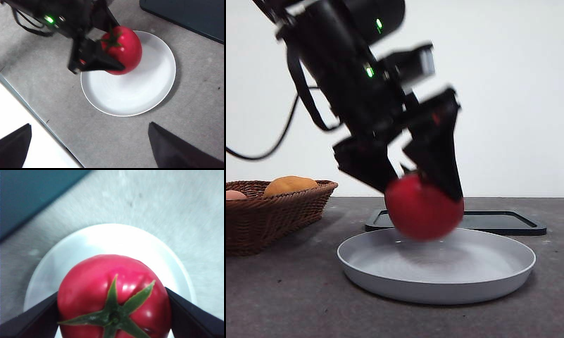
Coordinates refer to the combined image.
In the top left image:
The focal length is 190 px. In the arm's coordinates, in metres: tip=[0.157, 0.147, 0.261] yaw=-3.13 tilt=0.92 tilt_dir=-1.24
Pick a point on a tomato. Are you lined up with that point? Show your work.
Tomato: pixel (123, 48)
Going straight down, the gripper lands at: (145, 164)
Offset right in the image ≈ 0.003 m
Offset up in the image ≈ 0.160 m
Image right, in the arm's axes = (cos(yaw), sin(yaw)) = (cos(-3.13), sin(-3.13)) = (-1.000, -0.012)
Image up, in the arm's axes = (-sin(yaw), cos(yaw)) = (0.012, -1.000)
Move = offset right × image right + offset up × image up = 0.003 × (-1.000, -0.012) + 0.160 × (0.012, -1.000) = (-0.001, -0.160) m
Target = tip + move = (0.157, 0.147) + (-0.001, -0.160) = (0.156, -0.013) m
Distance to move = √((-0.001)² + (-0.160)²) = 0.160 m
Lined up (within 0.02 m)? 0.160 ≥ 0.02, so no
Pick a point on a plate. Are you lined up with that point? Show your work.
Plate: pixel (142, 91)
Going straight down, the gripper lands at: (145, 164)
Offset right in the image ≈ 0.013 m
Offset up in the image ≈ 0.126 m
Image right, in the arm's axes = (cos(yaw), sin(yaw)) = (cos(-3.13), sin(-3.13)) = (-1.000, -0.012)
Image up, in the arm's axes = (-sin(yaw), cos(yaw)) = (0.012, -1.000)
Move = offset right × image right + offset up × image up = 0.013 × (-1.000, -0.012) + 0.126 × (0.012, -1.000) = (-0.011, -0.126) m
Target = tip + move = (0.157, 0.147) + (-0.011, -0.126) = (0.146, 0.021) m
Distance to move = √((-0.011)² + (-0.126)²) = 0.126 m
Lined up (within 0.02 m)? 0.126 ≥ 0.02, so no
